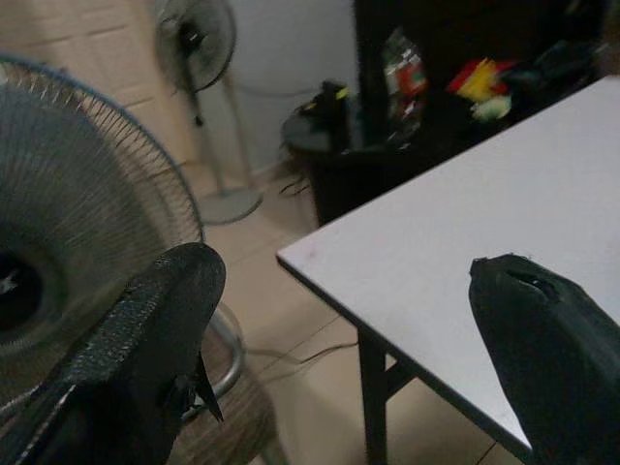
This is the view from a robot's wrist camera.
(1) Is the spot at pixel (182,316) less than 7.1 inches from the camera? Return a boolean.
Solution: true
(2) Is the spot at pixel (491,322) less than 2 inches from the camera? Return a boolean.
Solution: false
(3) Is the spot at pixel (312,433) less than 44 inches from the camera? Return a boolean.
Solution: true
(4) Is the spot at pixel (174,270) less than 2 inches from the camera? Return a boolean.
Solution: false
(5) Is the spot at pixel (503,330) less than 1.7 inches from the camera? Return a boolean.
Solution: false
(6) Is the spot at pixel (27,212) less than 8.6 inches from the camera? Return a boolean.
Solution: false
